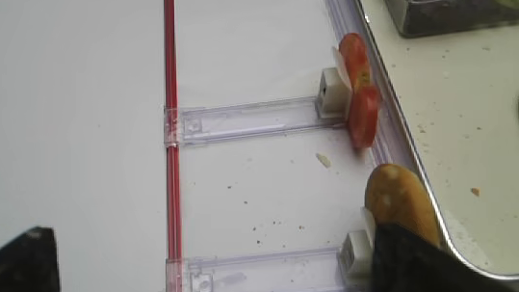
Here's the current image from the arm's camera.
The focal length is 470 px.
Measured sideways from the fingers, the position of the tomato slice @ x=366, y=99 is 11.1 centimetres right.
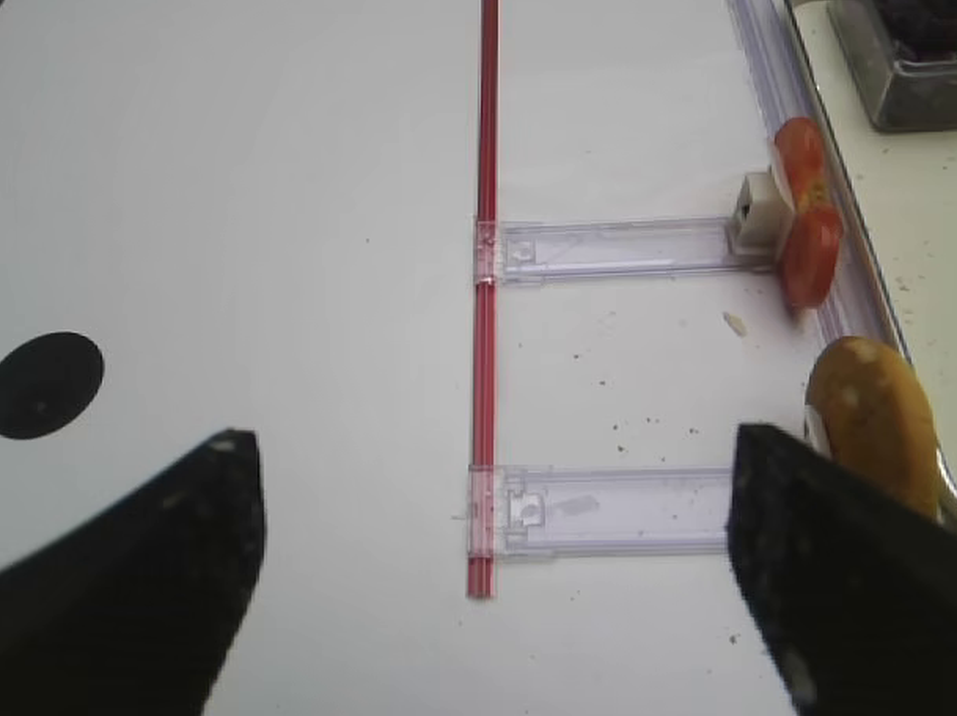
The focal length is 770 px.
Measured sideways from the fingers, the position of the tomato slice @ x=810, y=256 is 13.9 centimetres right.
